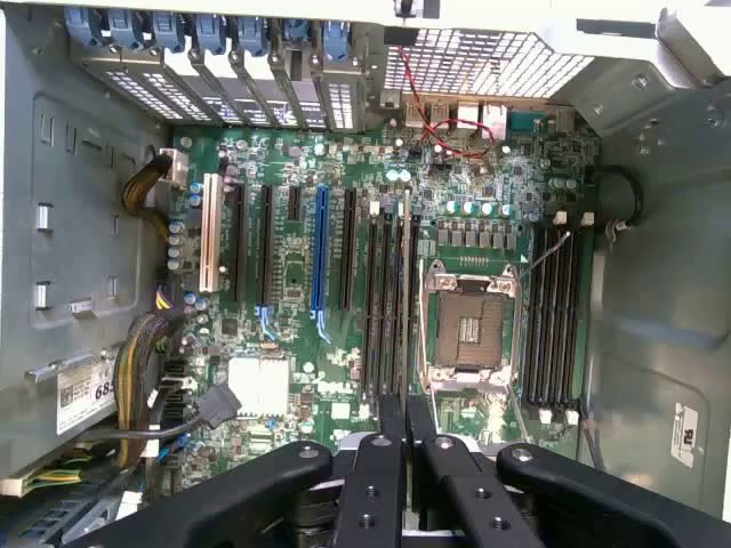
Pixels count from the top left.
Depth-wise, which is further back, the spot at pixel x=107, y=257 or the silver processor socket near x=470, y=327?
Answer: the silver processor socket near x=470, y=327
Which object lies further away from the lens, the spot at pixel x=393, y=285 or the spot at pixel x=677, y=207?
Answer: the spot at pixel x=393, y=285
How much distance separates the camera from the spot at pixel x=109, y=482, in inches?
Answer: around 11.2 in
